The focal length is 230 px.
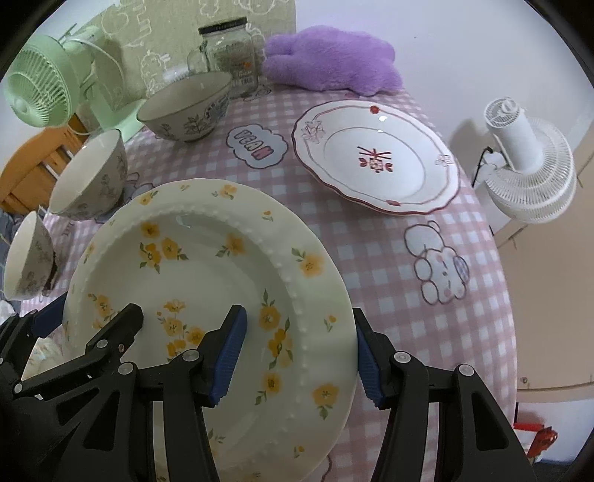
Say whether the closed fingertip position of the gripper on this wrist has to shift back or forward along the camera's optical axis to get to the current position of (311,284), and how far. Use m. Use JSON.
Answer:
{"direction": "back", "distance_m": 0.024}

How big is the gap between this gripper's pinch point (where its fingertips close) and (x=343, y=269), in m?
0.07

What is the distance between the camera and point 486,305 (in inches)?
6.12

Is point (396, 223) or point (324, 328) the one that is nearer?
point (324, 328)

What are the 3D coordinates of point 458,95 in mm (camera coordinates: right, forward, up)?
(384, 333, 374)

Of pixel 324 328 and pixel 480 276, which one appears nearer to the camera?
pixel 324 328

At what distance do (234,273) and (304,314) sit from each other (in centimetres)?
5.2

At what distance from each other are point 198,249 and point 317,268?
7.7 cm

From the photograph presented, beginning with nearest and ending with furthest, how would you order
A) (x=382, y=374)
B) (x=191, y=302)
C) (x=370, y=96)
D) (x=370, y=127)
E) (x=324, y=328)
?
(x=382, y=374) → (x=324, y=328) → (x=191, y=302) → (x=370, y=127) → (x=370, y=96)

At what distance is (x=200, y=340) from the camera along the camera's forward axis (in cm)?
12.4

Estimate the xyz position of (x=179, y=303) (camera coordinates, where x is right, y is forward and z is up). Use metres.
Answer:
(-0.074, 0.132, -0.032)

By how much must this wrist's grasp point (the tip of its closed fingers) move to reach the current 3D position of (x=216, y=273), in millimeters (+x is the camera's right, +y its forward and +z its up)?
(-49, 5, 25)

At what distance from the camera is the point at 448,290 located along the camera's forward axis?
0.17 metres

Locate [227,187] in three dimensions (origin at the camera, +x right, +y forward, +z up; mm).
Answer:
(-41, 129, 40)

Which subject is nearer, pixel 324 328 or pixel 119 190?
pixel 324 328

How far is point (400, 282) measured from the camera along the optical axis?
0.17m

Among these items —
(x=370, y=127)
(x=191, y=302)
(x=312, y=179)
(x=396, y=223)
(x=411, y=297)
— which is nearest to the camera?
(x=191, y=302)

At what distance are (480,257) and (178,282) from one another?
26.6 cm

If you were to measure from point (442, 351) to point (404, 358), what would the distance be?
11.4cm

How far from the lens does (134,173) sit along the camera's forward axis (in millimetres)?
238

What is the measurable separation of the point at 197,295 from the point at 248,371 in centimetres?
5.6

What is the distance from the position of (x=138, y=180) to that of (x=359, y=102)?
293 millimetres

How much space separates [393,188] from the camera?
7.99 inches

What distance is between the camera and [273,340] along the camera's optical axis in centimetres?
11.1

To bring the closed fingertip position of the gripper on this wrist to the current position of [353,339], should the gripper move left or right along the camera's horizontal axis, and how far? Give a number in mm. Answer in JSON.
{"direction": "right", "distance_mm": 25}

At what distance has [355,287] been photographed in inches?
6.71

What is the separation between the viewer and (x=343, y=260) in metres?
0.18
